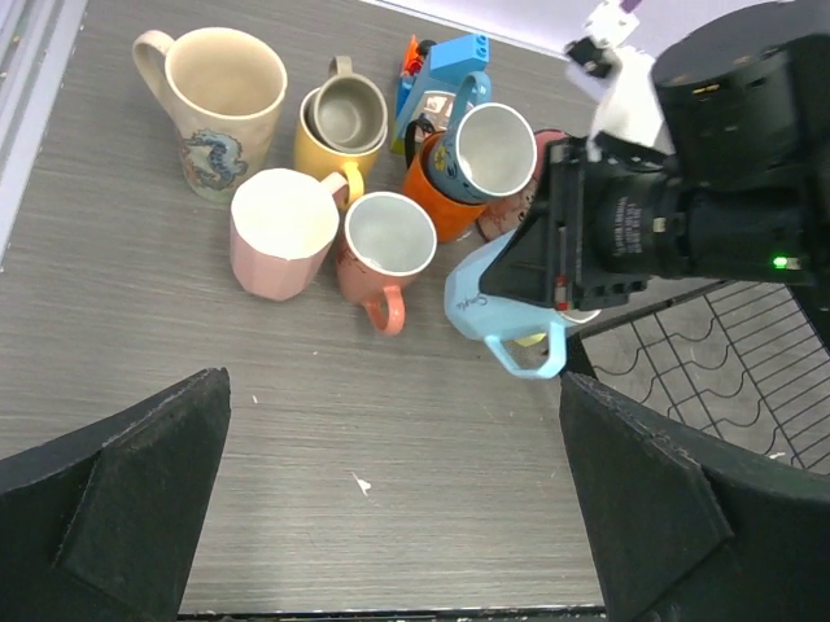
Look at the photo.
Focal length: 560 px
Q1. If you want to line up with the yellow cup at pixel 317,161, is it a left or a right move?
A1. Left.

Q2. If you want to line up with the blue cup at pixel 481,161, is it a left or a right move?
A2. Right.

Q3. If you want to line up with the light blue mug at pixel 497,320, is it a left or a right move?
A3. Right.

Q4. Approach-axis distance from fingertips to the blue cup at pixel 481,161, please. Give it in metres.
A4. 0.342 m.

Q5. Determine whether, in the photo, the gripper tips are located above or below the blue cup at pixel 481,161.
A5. Below.

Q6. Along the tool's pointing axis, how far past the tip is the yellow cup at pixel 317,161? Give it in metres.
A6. 0.347 m.

